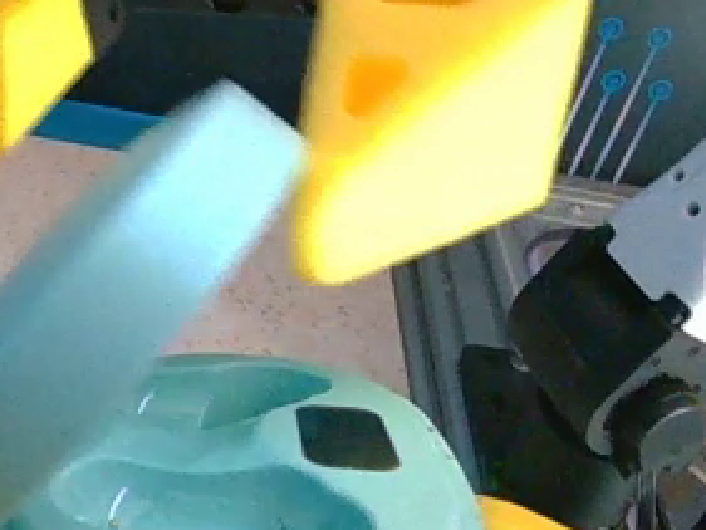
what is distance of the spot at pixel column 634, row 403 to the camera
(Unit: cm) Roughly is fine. That's 42 cm.
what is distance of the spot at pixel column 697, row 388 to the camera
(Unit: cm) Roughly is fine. Roughly 43 cm.
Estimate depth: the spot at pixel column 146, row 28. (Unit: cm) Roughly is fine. About 67 cm.
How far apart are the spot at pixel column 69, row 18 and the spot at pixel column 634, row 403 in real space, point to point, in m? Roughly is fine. I'd say 0.33 m.
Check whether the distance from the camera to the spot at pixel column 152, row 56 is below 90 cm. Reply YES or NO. YES
